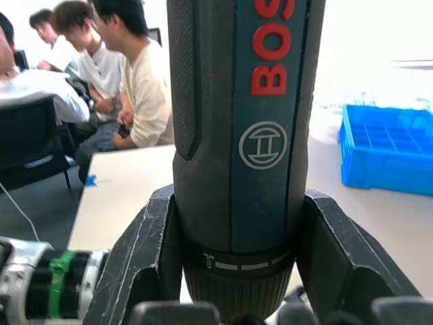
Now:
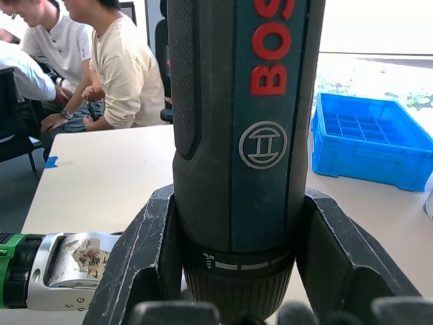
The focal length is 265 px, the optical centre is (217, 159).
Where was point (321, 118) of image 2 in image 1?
[348, 130]
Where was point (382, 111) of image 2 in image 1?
[413, 120]
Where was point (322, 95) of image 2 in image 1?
[348, 106]
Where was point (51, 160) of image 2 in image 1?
[90, 179]
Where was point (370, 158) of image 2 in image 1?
[402, 169]
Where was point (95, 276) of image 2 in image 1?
hidden
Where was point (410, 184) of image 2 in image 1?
out of view
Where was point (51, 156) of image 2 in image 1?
[89, 174]
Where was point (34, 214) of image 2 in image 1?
[78, 230]
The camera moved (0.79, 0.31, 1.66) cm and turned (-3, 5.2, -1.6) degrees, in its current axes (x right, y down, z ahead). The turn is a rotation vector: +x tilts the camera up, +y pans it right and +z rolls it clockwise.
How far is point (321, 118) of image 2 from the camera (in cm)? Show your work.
Match in image 1: (348, 130)
Lens distortion: small
Without the rotation = (348, 130) rotated by (3, -5.2, 1.6) degrees = (321, 121)
Disparity in y = 121 - 118 = 3 px, too small to triangulate
Depth ~ 52.0 cm
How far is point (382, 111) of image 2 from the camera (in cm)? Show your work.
Match in image 1: (413, 120)
Lens distortion: small
Without the rotation = (413, 120) rotated by (3, -5.2, 1.6) degrees = (381, 113)
Disparity in y = 113 - 111 = 2 px, too small to triangulate
Depth ~ 62.3 cm
